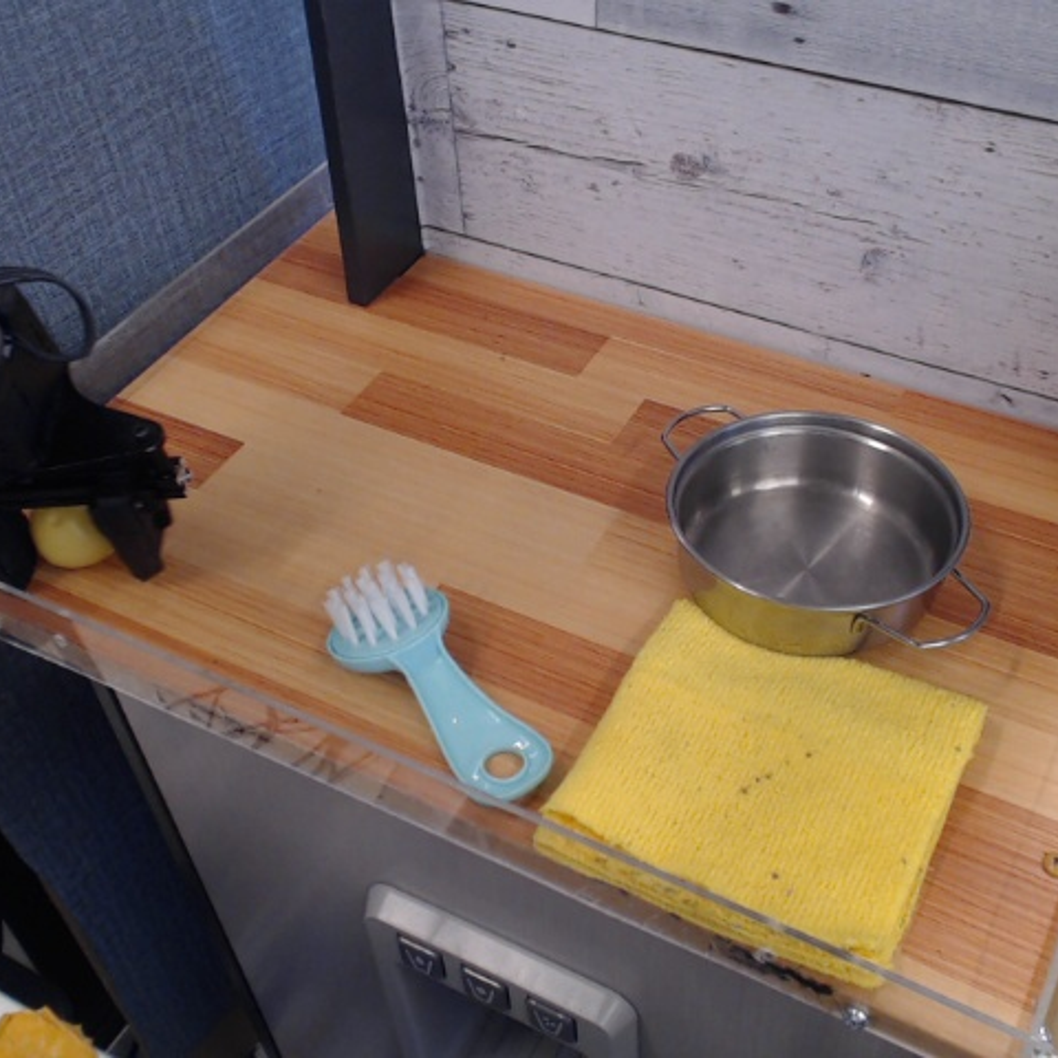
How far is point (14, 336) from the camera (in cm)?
40.4
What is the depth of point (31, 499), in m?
0.435
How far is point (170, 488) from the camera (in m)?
0.430
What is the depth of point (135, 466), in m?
0.431
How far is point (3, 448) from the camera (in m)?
0.402
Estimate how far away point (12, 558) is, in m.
0.467
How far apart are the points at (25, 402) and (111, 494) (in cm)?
3.8
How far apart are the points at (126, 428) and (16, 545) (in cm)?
8.6
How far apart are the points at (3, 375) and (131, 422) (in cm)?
3.9
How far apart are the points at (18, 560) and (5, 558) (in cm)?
0.9
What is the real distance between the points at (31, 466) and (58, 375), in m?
0.035
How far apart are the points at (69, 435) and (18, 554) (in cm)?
7.5
